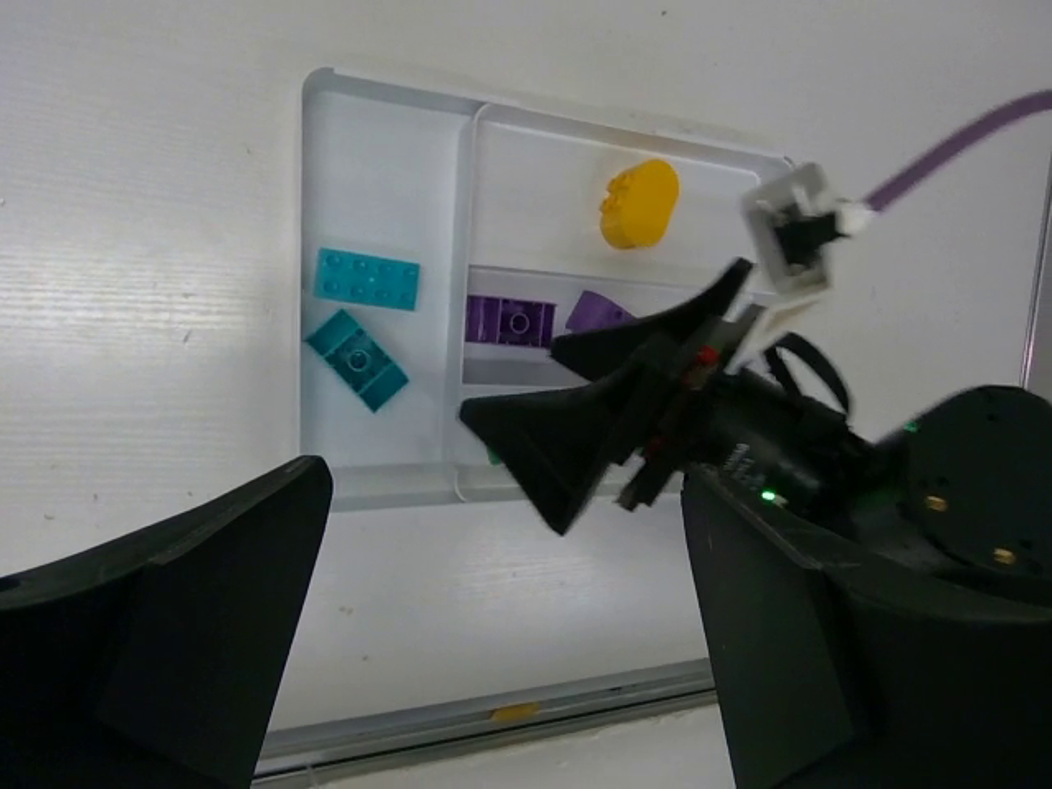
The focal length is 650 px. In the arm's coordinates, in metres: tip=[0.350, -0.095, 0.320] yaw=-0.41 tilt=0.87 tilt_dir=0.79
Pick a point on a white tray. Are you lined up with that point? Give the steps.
White tray: at (387, 165)
Where the gripper would land if lowered straight down: (345, 387)
Offset right in the image ≈ 0.031 m
Offset up in the image ≈ 0.145 m
Image right, in the arm's axes = (cos(yaw), sin(yaw)) = (cos(-0.41), sin(-0.41)) = (0.917, -0.399)
Image up, in the arm's axes = (-sin(yaw), cos(yaw)) = (0.399, 0.917)
Move = offset right · image right + offset up · image up = 0.031 · (0.917, -0.399) + 0.145 · (0.399, 0.917) = (0.086, 0.121) m
New position = tip + move = (0.350, -0.095) + (0.086, 0.121) = (0.436, 0.026) m
Length of the move = √(0.086² + 0.121²) = 0.148 m
Lined up (within 0.02 m)? 0.148 ≥ 0.02, so no
